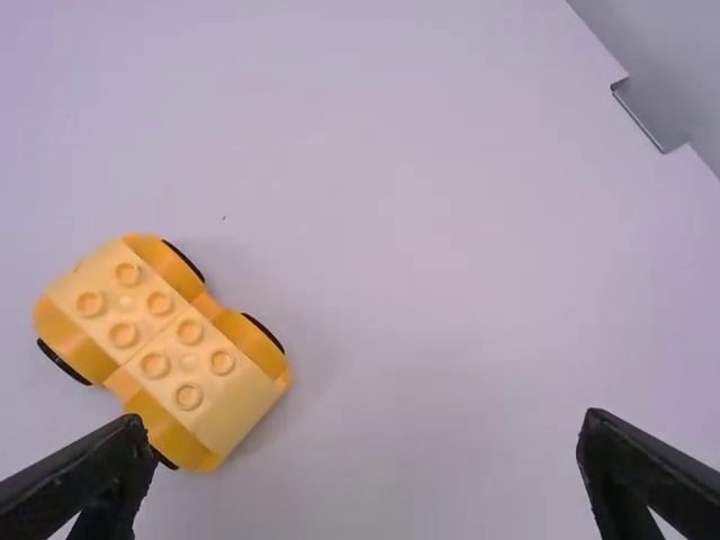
### How long is the studded yellow block? Reply in plain English.
About 8.8 centimetres.

### Could a parallel gripper set to 3 centimetres close around the studded yellow block?
no

